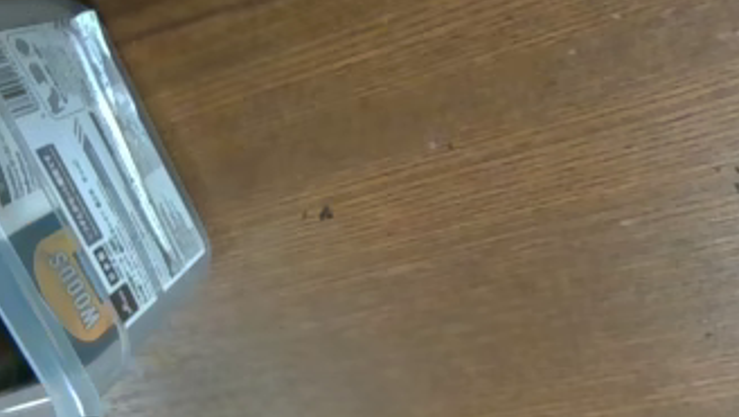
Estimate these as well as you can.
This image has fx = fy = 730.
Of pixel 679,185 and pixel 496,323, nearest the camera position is pixel 679,185.
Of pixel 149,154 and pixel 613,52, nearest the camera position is pixel 613,52.
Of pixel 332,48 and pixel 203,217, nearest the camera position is pixel 332,48.
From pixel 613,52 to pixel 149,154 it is 0.161 m.
